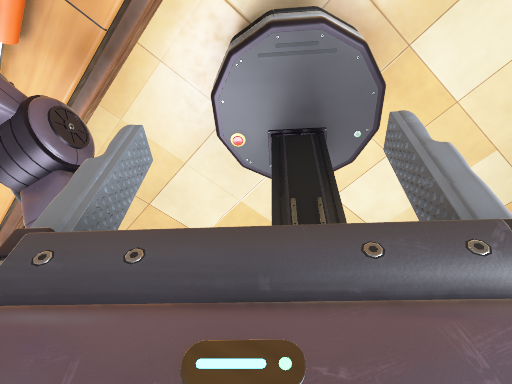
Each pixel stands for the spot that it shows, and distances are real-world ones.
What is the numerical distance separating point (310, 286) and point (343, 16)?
122.3 cm

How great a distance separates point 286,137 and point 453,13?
0.667 metres

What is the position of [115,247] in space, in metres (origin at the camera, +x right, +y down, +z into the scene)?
(-0.031, 0.012, 0.077)

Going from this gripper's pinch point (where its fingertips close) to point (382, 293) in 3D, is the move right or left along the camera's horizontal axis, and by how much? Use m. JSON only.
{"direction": "right", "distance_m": 0.019}

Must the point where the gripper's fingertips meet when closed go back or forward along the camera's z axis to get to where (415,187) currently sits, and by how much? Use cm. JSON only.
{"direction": "back", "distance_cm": 3.8}

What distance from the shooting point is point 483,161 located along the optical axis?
1.413 m

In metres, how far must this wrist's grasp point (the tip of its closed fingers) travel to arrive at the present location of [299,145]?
0.856

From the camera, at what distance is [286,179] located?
0.868 m

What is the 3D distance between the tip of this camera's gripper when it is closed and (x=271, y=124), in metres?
0.917

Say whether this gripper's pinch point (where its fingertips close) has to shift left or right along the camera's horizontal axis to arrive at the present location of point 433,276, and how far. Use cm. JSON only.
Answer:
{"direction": "right", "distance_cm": 2.9}

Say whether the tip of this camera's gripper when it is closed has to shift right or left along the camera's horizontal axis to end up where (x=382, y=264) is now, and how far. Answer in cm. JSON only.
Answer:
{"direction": "right", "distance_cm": 2.1}

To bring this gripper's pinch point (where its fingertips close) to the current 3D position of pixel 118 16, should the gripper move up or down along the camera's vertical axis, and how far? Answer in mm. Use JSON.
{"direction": "up", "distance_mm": 211}

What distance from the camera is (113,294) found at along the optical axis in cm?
6.7

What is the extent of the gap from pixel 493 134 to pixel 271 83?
0.951m

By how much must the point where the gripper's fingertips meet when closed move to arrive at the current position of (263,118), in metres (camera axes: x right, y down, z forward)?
(0.019, -0.198, 0.886)

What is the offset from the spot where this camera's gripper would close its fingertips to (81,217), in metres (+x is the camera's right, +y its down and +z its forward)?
(-0.059, 0.034, -0.054)

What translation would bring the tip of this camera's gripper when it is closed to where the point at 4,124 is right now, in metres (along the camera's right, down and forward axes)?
(-0.264, -0.044, 0.196)

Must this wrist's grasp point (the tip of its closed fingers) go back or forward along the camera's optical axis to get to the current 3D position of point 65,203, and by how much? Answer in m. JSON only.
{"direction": "back", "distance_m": 0.049}

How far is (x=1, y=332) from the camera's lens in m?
0.061

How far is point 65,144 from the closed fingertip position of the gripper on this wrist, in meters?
0.300
